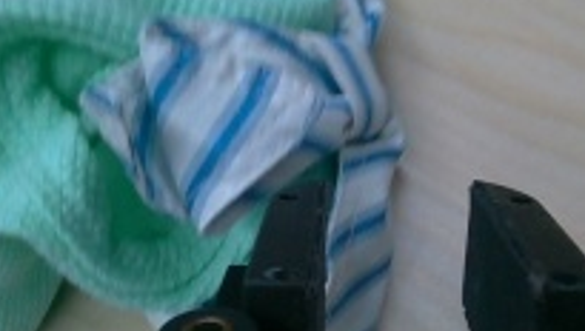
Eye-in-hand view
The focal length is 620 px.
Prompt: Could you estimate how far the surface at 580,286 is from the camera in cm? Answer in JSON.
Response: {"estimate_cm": 6.8}

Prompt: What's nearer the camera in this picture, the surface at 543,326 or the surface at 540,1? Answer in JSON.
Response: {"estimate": "surface at 543,326"}

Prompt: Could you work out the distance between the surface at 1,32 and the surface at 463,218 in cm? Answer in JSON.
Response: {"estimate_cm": 11.4}

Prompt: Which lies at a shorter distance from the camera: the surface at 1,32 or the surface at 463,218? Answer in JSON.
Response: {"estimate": "surface at 1,32"}

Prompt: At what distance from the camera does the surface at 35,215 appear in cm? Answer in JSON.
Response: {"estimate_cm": 12.0}

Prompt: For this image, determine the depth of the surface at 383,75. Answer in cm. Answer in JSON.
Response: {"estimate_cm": 18.5}

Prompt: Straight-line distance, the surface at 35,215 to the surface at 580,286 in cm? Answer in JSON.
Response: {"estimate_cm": 9.6}

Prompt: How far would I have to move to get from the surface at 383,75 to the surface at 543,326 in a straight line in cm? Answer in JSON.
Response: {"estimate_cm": 12.5}

